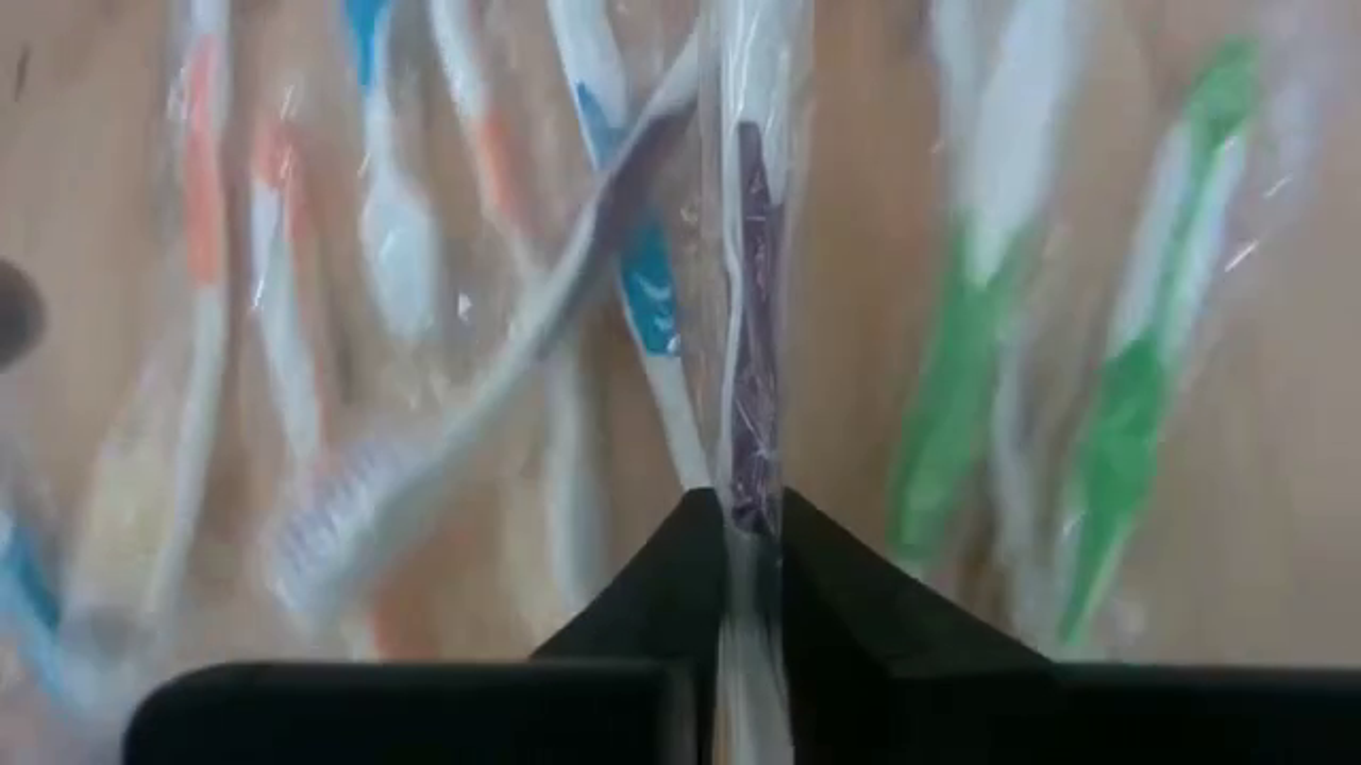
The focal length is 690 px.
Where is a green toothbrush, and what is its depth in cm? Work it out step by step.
Position in the image: (1202, 156)
Opposite edges: (1111, 329), (1182, 350)
Size in the image = sqrt((1182 - 1111)^2 + (350 - 329)^2) = 74 px
Actual size ≈ 1.4 cm
Distance from the camera = focal length * actual size / size in the image = 690 * 1.4 / 74 = 13.1 cm
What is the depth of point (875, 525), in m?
0.122
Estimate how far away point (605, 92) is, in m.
0.148
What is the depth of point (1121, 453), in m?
0.123
